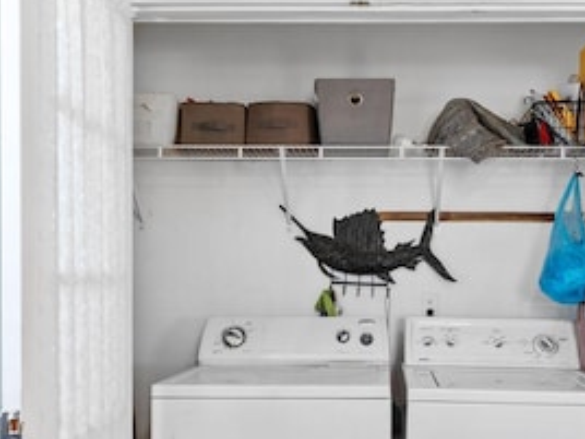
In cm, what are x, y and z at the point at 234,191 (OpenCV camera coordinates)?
(-20, -10, 307)

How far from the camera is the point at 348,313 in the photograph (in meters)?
3.00

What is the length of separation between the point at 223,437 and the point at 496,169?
135 centimetres

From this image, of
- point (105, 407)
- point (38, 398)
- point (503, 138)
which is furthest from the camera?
point (503, 138)

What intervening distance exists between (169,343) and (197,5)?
4.00ft

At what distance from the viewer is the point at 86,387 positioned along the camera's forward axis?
6.26ft

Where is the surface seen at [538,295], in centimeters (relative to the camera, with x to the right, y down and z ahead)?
(88, 27, 293)

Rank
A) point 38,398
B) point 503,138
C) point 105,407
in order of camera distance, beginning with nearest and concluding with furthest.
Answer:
point 38,398 < point 105,407 < point 503,138

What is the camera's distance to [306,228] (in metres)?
3.04

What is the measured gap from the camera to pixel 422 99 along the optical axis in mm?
3039

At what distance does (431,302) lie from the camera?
2.97 meters

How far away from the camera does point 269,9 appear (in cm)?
251

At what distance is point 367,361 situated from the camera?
9.31ft

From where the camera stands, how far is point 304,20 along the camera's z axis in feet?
8.48

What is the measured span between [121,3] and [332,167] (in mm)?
1010

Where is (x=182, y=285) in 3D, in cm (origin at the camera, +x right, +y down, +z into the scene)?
(-39, 24, 308)

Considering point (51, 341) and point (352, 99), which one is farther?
point (352, 99)

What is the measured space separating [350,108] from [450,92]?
1.46 feet

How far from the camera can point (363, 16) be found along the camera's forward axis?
8.28 ft

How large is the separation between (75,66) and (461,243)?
5.22 feet

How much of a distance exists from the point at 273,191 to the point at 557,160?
39.9 inches

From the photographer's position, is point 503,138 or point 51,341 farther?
point 503,138

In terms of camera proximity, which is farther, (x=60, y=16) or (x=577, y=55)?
(x=577, y=55)
